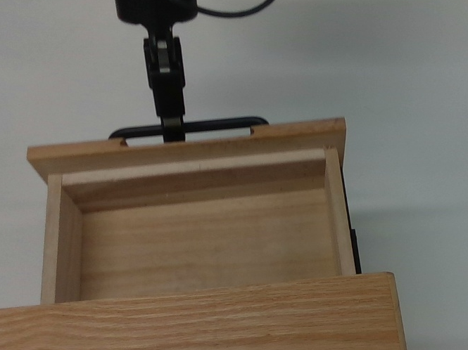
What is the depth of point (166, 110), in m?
0.603
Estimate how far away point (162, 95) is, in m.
0.584
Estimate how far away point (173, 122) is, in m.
0.630
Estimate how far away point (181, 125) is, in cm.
63.8
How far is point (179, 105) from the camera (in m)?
0.599
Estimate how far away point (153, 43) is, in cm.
57.0
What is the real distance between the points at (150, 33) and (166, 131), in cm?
10.4
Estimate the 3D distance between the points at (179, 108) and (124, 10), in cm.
9.9
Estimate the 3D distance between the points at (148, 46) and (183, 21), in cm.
4.4
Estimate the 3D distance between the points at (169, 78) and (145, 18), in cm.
5.7
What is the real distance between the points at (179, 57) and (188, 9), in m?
0.047
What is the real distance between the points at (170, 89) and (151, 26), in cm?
5.8
